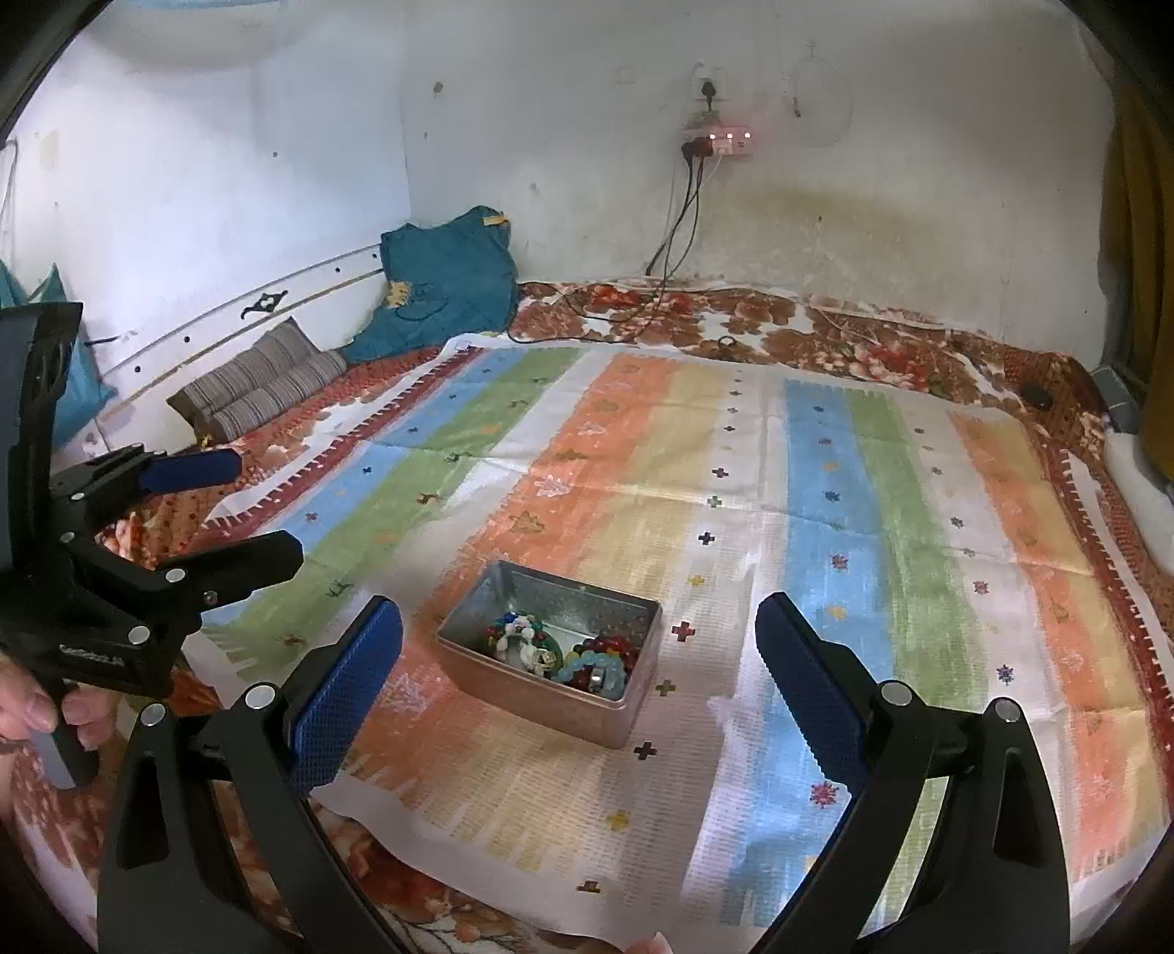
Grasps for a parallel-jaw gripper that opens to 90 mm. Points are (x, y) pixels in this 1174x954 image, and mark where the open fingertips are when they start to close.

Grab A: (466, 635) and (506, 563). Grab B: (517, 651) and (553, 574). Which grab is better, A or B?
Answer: B

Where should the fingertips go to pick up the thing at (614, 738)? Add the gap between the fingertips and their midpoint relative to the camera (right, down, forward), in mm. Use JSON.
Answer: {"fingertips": [[500, 721], [535, 663]], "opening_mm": 52, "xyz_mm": [-47, 145, 284]}

